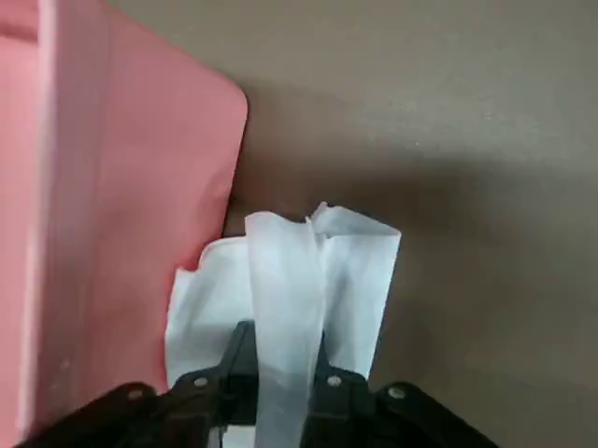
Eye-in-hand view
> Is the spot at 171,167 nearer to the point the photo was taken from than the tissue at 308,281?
yep
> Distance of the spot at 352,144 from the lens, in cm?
About 15.5 cm from the camera.
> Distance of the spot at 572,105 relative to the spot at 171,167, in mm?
Looks like 143 mm.
